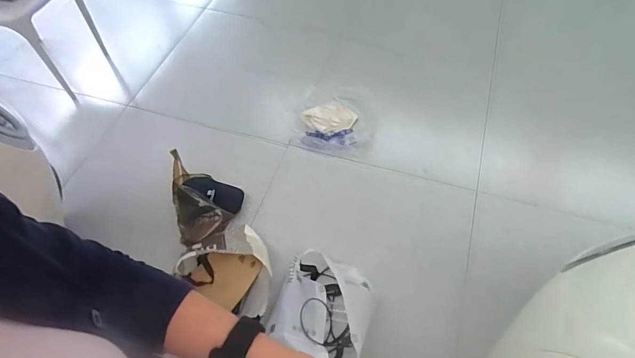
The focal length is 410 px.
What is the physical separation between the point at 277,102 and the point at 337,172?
1.532 feet

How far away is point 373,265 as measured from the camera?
1523mm

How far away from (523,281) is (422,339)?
38.0 centimetres

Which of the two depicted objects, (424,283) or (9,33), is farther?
(9,33)

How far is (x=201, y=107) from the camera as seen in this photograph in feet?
6.363

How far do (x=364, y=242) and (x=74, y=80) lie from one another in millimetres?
1610

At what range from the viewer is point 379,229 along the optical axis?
1600mm

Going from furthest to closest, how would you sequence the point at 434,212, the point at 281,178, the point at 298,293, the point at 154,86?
the point at 154,86
the point at 281,178
the point at 434,212
the point at 298,293

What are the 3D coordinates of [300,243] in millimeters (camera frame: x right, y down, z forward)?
(-66, 251, 1620)

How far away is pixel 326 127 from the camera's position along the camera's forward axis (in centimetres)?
183.8

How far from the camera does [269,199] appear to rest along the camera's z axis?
175.0 centimetres

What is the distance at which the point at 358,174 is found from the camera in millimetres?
1743

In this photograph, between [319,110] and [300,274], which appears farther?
[319,110]

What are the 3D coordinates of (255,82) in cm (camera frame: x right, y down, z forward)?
(-30.9, -48.5, 207.9)

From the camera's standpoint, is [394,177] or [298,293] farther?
[394,177]

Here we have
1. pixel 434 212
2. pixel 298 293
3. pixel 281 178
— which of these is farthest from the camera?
pixel 281 178

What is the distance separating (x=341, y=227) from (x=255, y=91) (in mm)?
843

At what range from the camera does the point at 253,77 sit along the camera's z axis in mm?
2099

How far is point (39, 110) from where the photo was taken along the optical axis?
195.6 centimetres

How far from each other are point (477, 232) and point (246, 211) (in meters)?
0.861

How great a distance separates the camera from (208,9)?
7.321 feet

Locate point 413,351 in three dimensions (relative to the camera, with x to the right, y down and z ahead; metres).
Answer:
(0.305, 0.549, 1.322)

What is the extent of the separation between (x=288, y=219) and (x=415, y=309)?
0.603 metres
